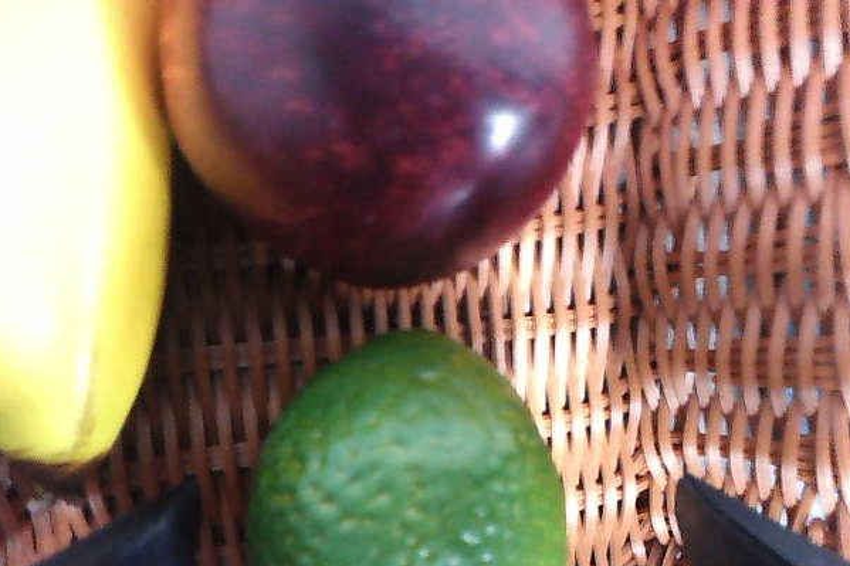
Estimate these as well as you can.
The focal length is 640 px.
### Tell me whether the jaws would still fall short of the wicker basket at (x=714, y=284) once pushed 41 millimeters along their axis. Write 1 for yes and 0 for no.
0

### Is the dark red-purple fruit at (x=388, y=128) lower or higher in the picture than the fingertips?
higher

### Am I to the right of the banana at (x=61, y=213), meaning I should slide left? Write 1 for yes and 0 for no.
1

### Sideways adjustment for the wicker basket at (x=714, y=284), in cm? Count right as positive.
5.7

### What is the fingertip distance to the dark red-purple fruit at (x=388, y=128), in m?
0.070

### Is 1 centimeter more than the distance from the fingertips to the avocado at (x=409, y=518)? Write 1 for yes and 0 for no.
0

